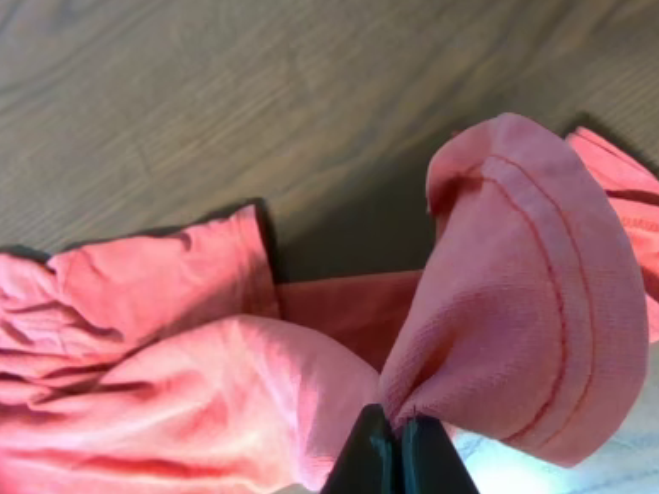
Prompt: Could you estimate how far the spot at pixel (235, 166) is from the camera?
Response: Around 40.3 cm.

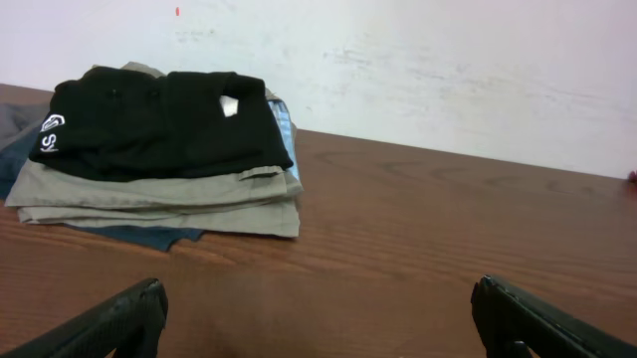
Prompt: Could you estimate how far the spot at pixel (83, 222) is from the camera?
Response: Around 31.1 cm.

